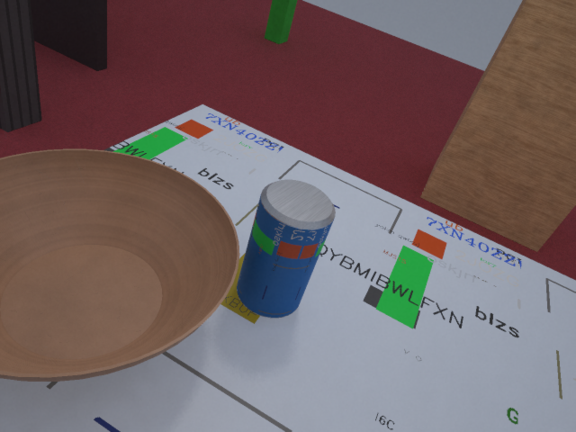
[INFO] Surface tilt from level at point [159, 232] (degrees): 47
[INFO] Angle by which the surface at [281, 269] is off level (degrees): 90
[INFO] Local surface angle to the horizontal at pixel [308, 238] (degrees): 90
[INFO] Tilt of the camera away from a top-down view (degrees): 54
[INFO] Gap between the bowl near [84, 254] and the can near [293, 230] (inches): 0.5
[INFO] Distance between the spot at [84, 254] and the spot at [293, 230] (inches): 8.3
